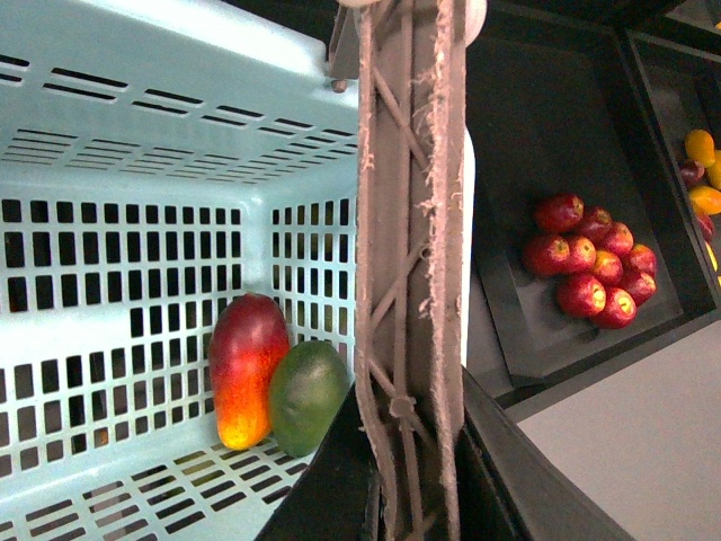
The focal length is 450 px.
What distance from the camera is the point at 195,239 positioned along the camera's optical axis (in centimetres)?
34.7

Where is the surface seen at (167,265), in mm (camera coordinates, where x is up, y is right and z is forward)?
(8, -144, 334)

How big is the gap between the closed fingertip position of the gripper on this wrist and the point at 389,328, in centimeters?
3.1

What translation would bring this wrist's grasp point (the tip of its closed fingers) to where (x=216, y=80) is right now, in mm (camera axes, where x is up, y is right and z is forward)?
(93, -65, 68)

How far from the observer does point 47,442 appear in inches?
11.54

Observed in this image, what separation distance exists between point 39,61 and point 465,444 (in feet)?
0.570

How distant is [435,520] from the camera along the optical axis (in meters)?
0.071

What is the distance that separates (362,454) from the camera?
0.066m

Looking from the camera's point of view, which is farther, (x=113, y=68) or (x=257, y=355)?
(x=257, y=355)

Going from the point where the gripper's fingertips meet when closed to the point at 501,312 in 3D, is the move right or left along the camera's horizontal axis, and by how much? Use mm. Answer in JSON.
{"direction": "right", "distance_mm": 202}

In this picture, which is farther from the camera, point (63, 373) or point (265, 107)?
point (63, 373)

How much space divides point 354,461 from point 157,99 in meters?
0.171

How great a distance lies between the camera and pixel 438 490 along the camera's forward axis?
0.234 feet

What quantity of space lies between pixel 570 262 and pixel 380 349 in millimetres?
756

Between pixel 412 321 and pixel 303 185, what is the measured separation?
27.7 centimetres

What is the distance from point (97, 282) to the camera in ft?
1.016

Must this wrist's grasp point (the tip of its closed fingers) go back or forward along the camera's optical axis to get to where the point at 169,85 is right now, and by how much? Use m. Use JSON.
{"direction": "forward", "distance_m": 0.067}

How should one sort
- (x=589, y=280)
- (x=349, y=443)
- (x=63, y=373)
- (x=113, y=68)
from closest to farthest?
(x=349, y=443) < (x=113, y=68) < (x=63, y=373) < (x=589, y=280)

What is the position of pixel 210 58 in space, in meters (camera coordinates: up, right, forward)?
(0.076, -0.052, 0.155)

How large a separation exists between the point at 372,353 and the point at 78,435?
320mm

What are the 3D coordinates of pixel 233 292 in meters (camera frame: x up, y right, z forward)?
(-0.013, -0.103, 0.368)

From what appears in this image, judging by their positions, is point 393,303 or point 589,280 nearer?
point 393,303

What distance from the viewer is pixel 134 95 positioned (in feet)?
0.574

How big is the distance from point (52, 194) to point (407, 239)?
30.2 cm

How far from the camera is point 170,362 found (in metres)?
0.342

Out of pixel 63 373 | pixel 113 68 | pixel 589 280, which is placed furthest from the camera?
pixel 589 280

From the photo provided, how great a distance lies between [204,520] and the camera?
26.5cm
